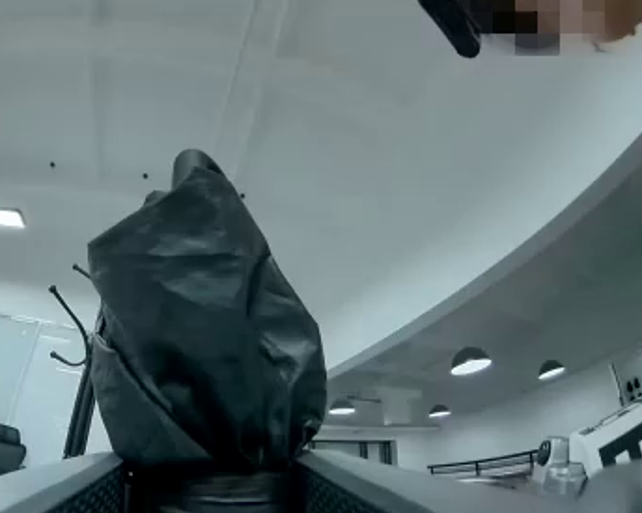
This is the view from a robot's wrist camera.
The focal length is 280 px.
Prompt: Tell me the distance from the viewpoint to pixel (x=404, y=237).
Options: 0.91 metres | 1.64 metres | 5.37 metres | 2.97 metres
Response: 2.97 metres

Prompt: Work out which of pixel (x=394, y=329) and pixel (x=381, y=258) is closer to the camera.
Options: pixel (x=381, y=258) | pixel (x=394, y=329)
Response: pixel (x=394, y=329)

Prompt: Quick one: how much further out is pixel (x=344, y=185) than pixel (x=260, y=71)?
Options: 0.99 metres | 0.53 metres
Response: 0.99 metres

